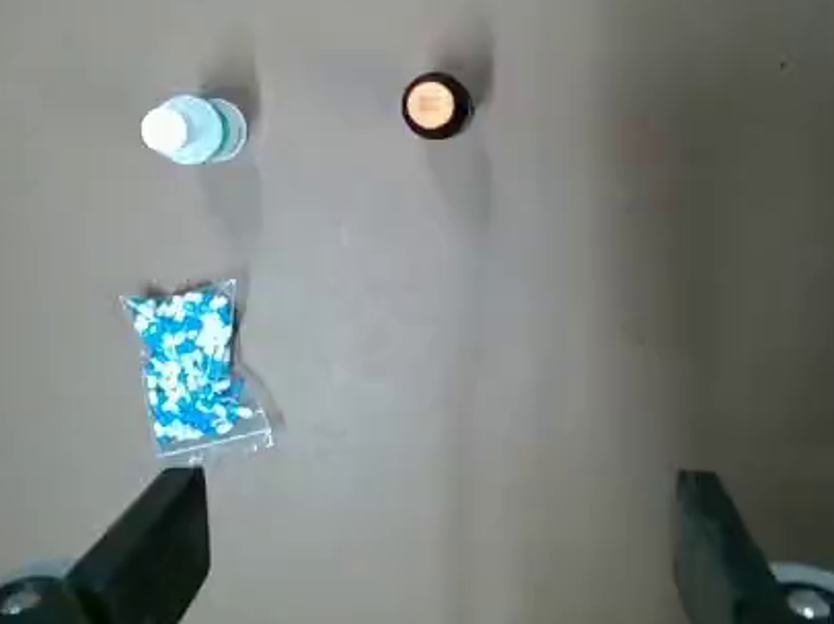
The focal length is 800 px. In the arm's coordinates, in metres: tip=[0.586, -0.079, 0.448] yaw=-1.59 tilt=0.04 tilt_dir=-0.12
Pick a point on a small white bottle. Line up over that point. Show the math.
Small white bottle: pixel (190, 130)
Where the gripper would land: (485, 239)
Gap right in the image ≈ -0.189 m
Gap up in the image ≈ 0.080 m
Image right, in the arm's axes = (cos(yaw), sin(yaw)) = (cos(-1.59), sin(-1.59)) = (-0.019, -1.000)
Image up, in the arm's axes = (-sin(yaw), cos(yaw)) = (1.000, -0.019)
Move = gap right * image right + gap up * image up = -0.189 * (-0.019, -1.000) + 0.080 * (1.000, -0.019) = (0.084, 0.187) m
Target = tip + move = (0.586, -0.079) + (0.084, 0.187) = (0.670, 0.108) m
Distance to move = sqrt(0.084^2 + 0.187^2) = 0.205 m
Lined up before moving (within 0.02 m)? 0.205 >= 0.02, so no
